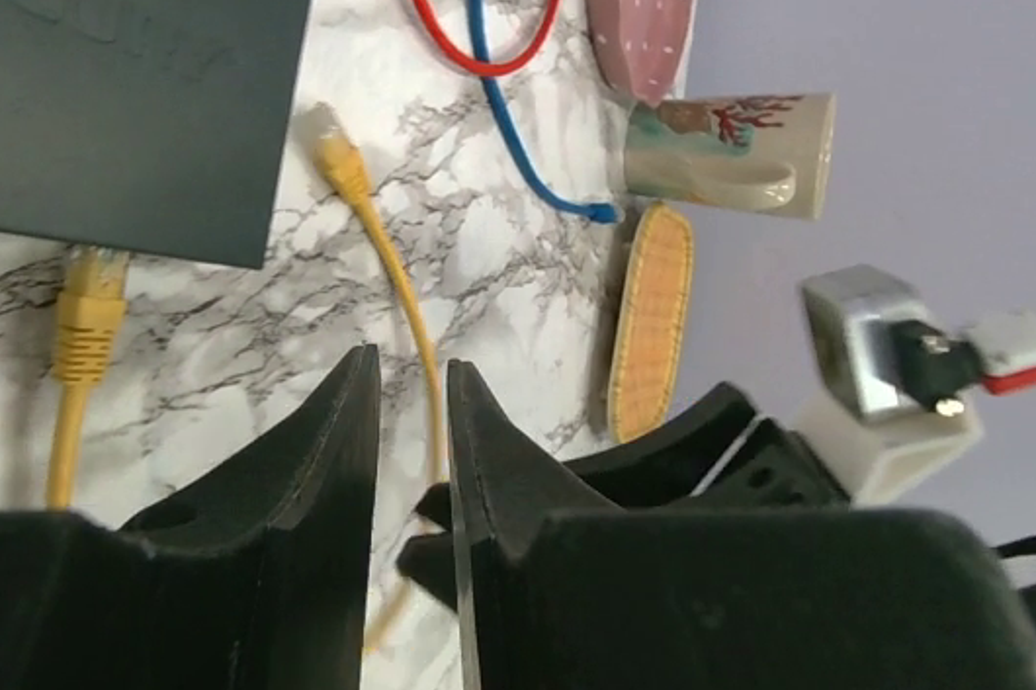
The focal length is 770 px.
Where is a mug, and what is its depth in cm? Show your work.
Location: (739, 153)
Opposite edges: (624, 156), (829, 156)
Size in pixels = 829 - 624 = 205 px
True size ~ 14.1 cm
Distance = focal length * true size / size in pixels = 770 * 14.1 / 205 = 53.0 cm
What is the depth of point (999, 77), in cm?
63.5
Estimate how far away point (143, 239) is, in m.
0.182
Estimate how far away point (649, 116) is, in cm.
57.5
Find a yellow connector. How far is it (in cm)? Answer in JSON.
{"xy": [92, 300], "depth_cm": 18.1}
